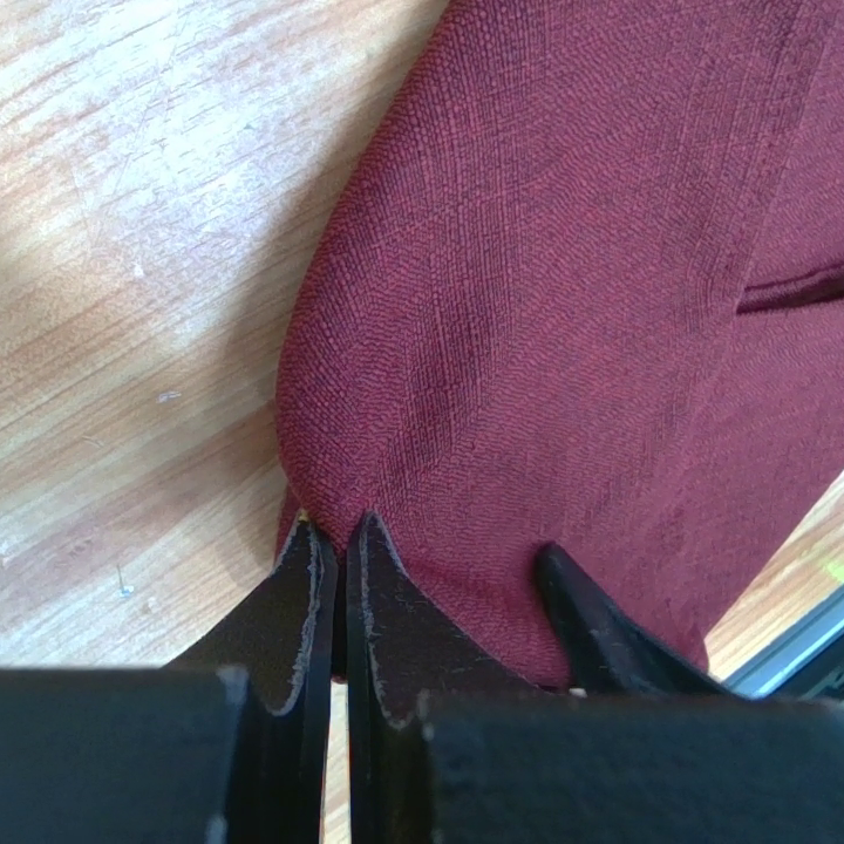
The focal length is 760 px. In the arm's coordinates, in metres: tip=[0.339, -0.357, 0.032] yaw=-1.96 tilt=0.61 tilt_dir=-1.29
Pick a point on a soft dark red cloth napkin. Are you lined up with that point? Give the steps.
Soft dark red cloth napkin: at (702, 209)
Spot straight below the gripper: (298, 476)
Error right in the picture ≈ 0.103 m
Error up in the picture ≈ 0.049 m
Picture right, in the arm's axes = (cos(yaw), sin(yaw)) = (cos(-1.96), sin(-1.96)) = (-0.379, -0.925)
Picture up, in the arm's axes = (-sin(yaw), cos(yaw)) = (0.925, -0.379)
Move = error right * picture right + error up * picture up = 0.103 * (-0.379, -0.925) + 0.049 * (0.925, -0.379) = (0.006, -0.114) m
Goal = tip + move = (0.339, -0.357) + (0.006, -0.114) = (0.345, -0.471) m
Distance to move = sqrt(0.006^2 + (-0.114)^2) = 0.114 m
Lined up (within 0.02 m)? 0.114 >= 0.02, so no
